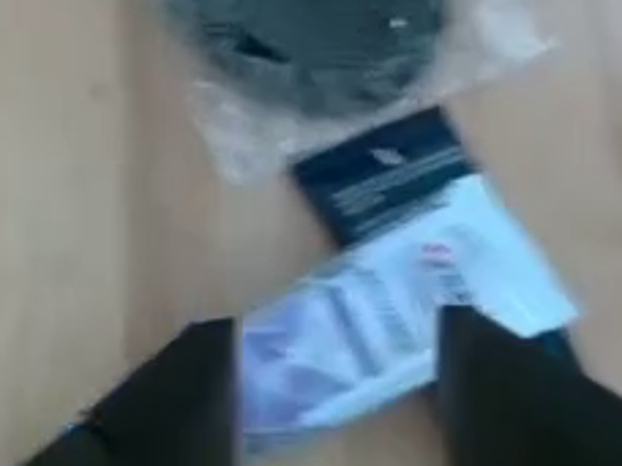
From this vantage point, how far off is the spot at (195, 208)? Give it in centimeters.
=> 18.7 cm
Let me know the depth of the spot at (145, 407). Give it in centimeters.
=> 7.8 cm
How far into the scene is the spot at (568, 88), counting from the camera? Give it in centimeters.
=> 23.6 cm
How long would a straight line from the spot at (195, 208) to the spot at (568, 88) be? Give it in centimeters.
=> 10.9 cm
